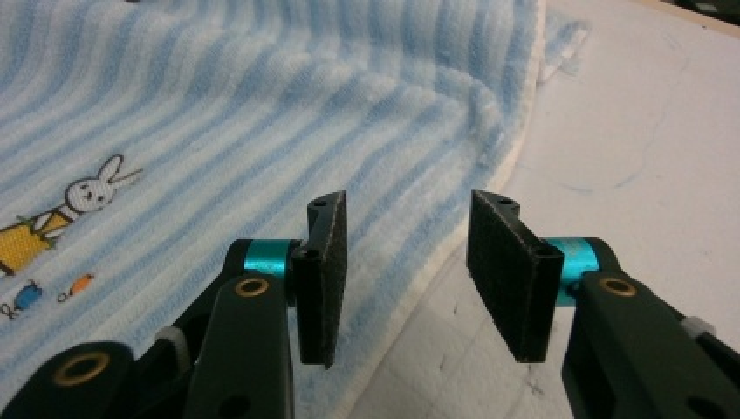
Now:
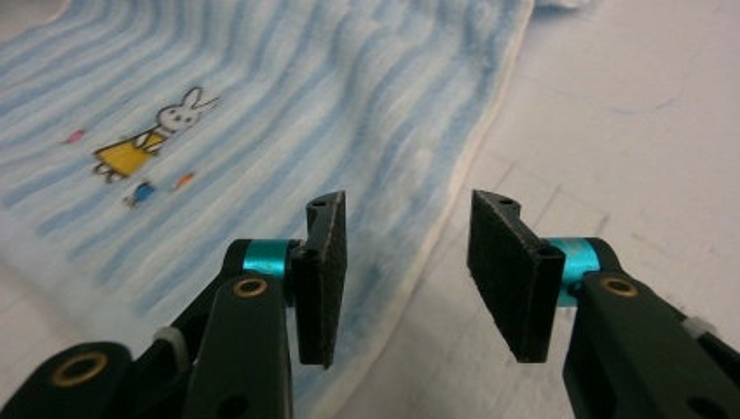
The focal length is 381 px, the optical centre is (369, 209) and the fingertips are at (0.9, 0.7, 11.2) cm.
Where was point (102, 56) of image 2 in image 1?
[12, 111]
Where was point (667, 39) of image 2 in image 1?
[631, 101]
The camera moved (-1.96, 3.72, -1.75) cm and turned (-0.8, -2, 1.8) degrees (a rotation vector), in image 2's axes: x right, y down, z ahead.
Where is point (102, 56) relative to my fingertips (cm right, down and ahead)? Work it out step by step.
Same point in image 1: (12, 111)
Lens distortion: small
With the camera's turn undone = (12, 111) rotated by (0.8, 2, -1.8) degrees = (32, 119)
Shift in x = 32 - 102 = -70 px
Pixels from centre = 32 - 369 = -337 px
Depth = (focal length * move right - pixels from centre * move ahead) / shift = (381 * (-1.96) - (-337) * (-1.75)) / (-70) = (-746.76 - 589.75) / (-70) = -1336.51 / (-70) = 19.1 cm
Right of the camera: about -13.6 cm
Down from the camera: about -7.7 cm
Offset = (right, down, depth) - fingertips = (-13.6, -7.7, 19.1) - (0.9, 0.7, 11.2) = (-14.5, -8.4, 7.9) cm
If I closed now, would that point be between the fingertips? no
